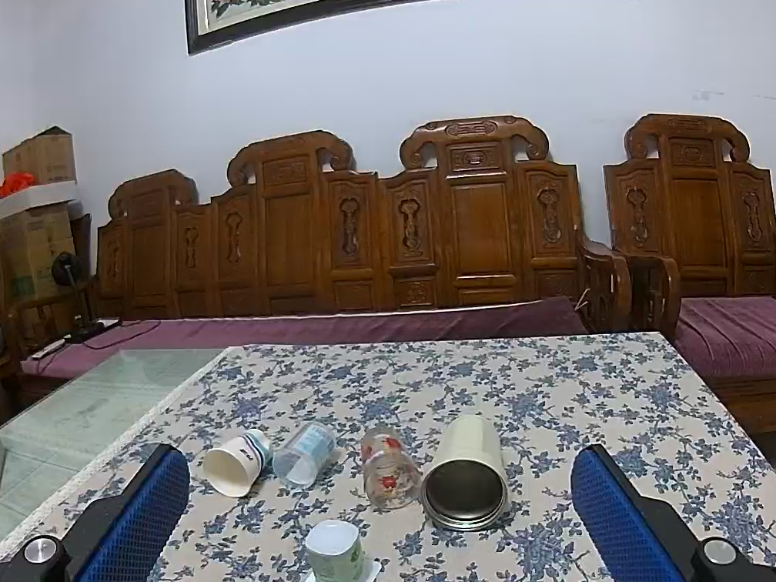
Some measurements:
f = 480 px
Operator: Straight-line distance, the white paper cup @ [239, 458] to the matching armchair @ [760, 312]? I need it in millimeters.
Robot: 1504 millimeters.
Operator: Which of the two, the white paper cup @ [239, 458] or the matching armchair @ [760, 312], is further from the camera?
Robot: The matching armchair.
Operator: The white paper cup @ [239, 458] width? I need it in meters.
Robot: 0.065 meters.
